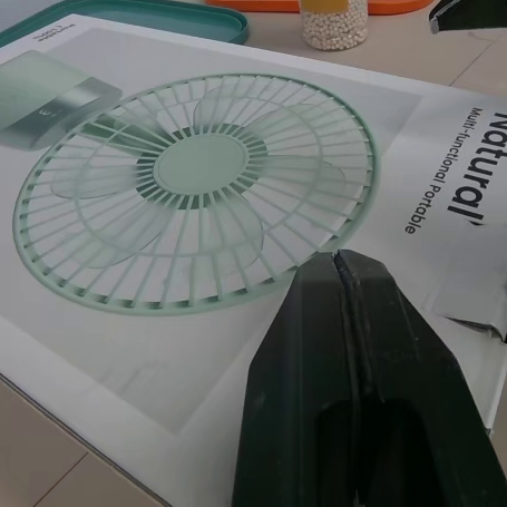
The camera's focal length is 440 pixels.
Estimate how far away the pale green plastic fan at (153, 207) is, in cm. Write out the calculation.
True size: about 10.6 cm
Opposite edges: (17, 248), (372, 142)
Size in pixels = sqrt((372 - 17)^2 + (248 - 142)^2) = 370 px
Distance = focal length * true size / size in pixels = 440 * 10.6 / 370 = 12.6 cm
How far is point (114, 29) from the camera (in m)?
0.210
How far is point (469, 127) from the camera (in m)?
0.140
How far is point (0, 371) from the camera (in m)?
0.097
